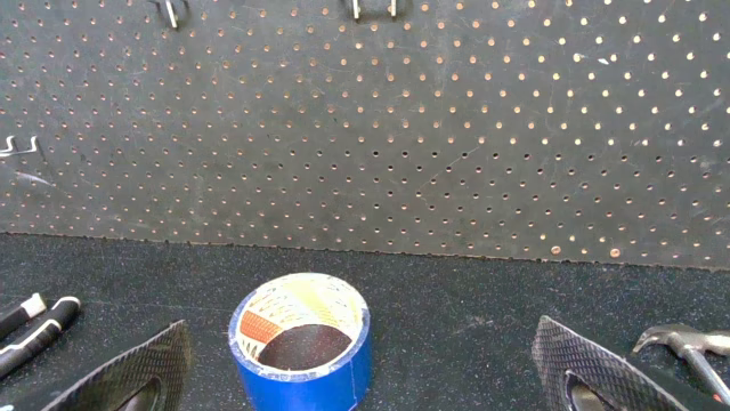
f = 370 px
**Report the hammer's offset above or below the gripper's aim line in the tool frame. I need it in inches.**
I'd say 5.0 in down.

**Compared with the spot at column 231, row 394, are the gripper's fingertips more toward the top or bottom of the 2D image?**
The gripper's fingertips are nearer the top of the 2D image than the spot at column 231, row 394.

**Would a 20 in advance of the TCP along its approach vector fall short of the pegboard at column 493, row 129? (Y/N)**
N

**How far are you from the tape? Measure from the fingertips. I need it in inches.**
Close to 8.3 in.

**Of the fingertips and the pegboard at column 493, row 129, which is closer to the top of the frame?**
The pegboard at column 493, row 129 is closer to the top edge than the fingertips.

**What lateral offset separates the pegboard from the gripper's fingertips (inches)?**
4.0 in to the right, approximately.

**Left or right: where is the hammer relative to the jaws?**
Hmm, right.

